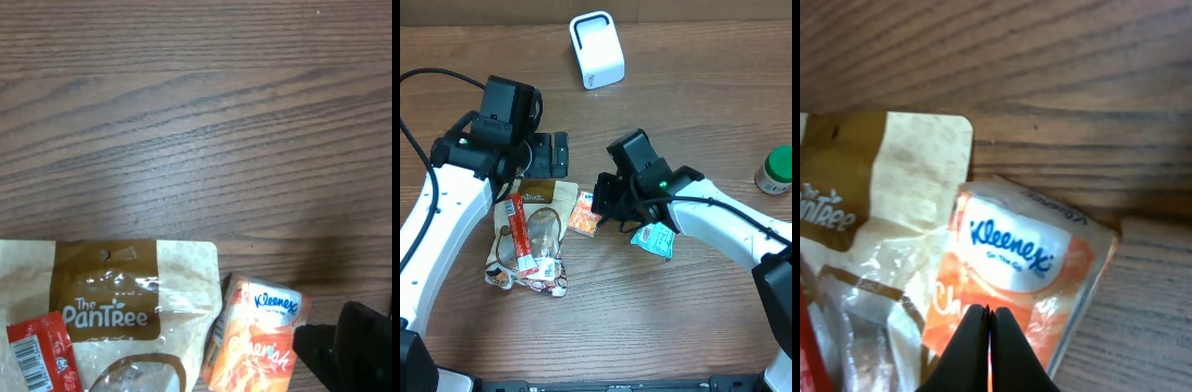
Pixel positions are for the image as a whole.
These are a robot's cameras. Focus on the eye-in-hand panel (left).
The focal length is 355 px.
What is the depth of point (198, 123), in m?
0.256
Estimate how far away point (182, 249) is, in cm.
24.5
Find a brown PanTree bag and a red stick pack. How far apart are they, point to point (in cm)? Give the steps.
Brown PanTree bag: at (103, 299), depth ≈ 22.5 cm
Red stick pack: at (45, 351), depth ≈ 20.4 cm
Difference across the image ≈ 4.0 cm
Depth difference = 22.5 − 20.4 = 2.1 cm
Total distance = √(difference across the image² + depth difference²) = √(4.0² + 2.1²) = 4.5 cm
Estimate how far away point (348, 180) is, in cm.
26.6
